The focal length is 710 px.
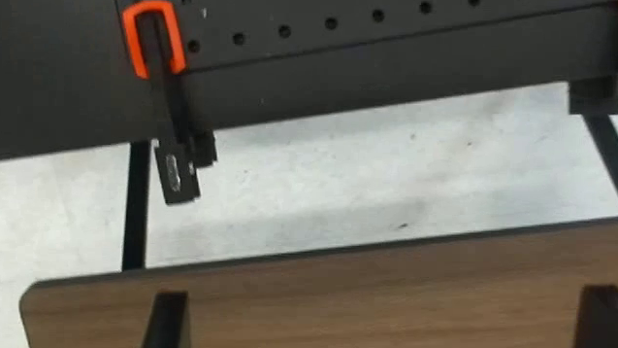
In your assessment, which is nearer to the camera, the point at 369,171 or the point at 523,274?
the point at 523,274

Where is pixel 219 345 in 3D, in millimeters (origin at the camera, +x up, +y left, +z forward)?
(-133, 70, 542)

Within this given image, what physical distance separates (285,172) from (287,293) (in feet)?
2.586

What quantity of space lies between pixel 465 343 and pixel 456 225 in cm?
82.9

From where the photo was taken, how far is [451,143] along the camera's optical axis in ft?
4.303

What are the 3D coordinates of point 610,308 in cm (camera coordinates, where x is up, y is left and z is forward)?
(-2.8, -6.1, 14.7)

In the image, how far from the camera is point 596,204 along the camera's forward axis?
4.421 feet

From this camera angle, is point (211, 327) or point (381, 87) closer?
point (381, 87)

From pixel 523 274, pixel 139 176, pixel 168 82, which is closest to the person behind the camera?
pixel 168 82

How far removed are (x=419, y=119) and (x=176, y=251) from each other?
50.9 cm

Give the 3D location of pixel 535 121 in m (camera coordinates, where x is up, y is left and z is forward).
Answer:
(0.089, -0.398, 1.303)

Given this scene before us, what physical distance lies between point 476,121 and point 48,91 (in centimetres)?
99.3

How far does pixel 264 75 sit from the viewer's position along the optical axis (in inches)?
16.75

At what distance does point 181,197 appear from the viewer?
401 mm

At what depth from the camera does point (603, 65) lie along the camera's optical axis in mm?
431

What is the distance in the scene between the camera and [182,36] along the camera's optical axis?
0.407 metres

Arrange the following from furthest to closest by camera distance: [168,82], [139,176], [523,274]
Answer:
1. [139,176]
2. [523,274]
3. [168,82]

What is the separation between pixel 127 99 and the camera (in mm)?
420

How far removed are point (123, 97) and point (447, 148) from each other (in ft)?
3.168

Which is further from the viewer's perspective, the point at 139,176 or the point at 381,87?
the point at 139,176

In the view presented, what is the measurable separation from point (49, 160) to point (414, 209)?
66.5 cm

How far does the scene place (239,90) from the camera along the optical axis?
16.85 inches

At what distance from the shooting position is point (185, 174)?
1.305ft
